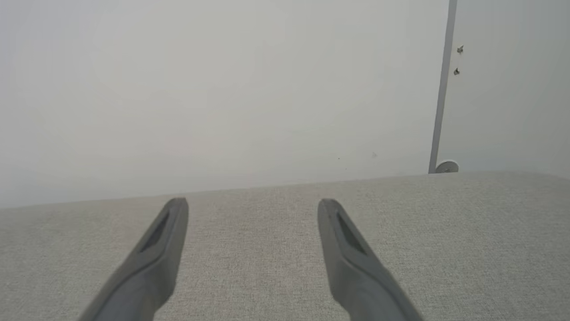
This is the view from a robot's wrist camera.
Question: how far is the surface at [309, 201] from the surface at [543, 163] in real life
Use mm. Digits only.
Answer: 555

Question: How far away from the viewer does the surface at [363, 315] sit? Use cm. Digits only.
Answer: 7.7

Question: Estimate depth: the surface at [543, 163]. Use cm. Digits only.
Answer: 69.7

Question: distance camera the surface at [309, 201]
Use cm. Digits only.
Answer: 41.6

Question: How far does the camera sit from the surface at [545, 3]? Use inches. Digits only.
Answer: 21.7

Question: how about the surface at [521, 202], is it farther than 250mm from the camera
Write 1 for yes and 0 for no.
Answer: 1

